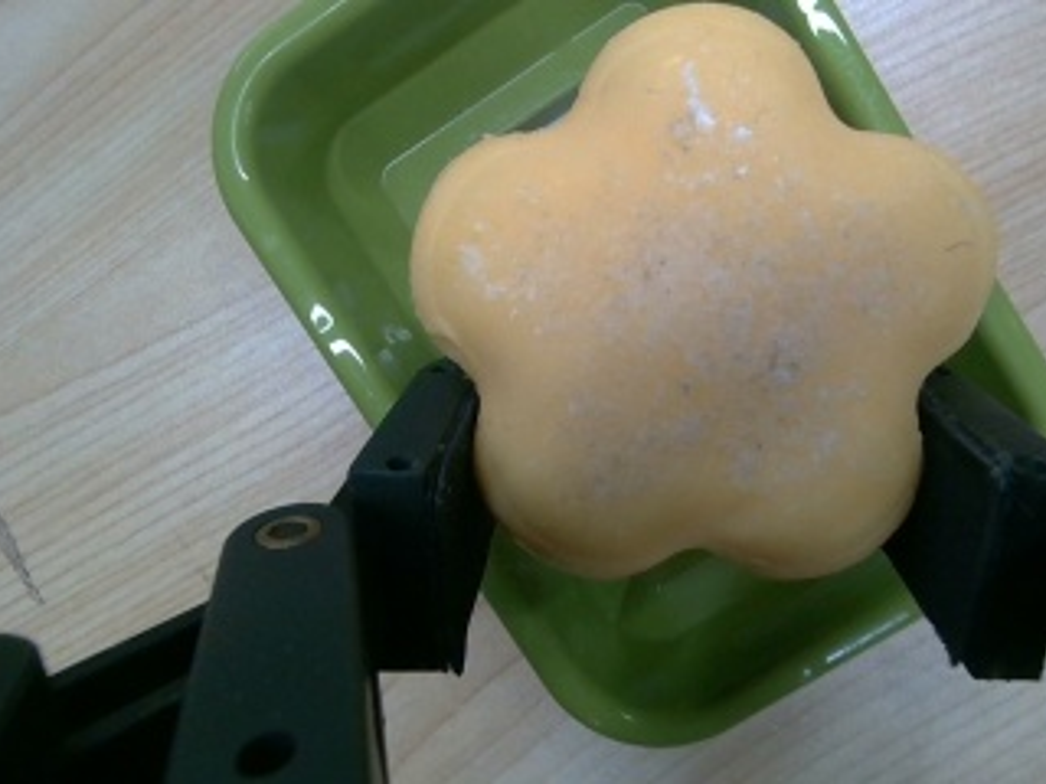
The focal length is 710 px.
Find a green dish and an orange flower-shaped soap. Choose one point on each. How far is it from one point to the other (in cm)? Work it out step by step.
Green dish: pixel (374, 83), depth ~ 12.4 cm
Orange flower-shaped soap: pixel (701, 259), depth ~ 7.0 cm
Offset in the image plane ~ 6.5 cm
Depth offset = 12.4 - 7.0 = 5.4 cm
Distance = sqrt(offset in the image plane**2 + depth offset**2) = sqrt(6.5**2 + 5.4**2) = 8.5 cm
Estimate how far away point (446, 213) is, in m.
0.07
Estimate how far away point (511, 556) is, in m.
0.10
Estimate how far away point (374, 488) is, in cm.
6.9
